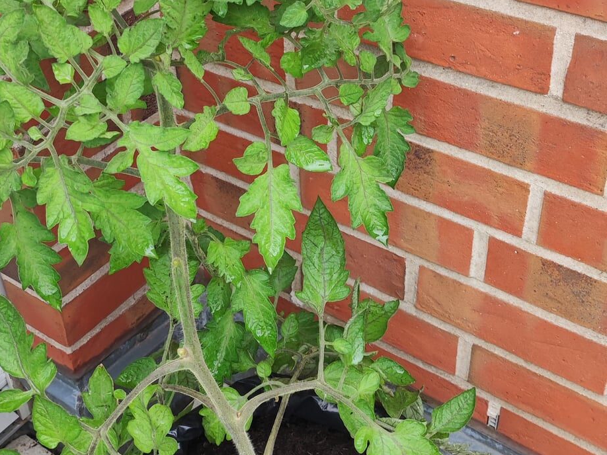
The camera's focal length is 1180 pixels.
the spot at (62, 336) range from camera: 1.45m
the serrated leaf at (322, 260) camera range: 1.15m
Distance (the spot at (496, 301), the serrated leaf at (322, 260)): 0.24m
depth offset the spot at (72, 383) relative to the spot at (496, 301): 0.22m
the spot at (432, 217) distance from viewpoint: 1.27m
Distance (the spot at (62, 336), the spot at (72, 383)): 0.07m
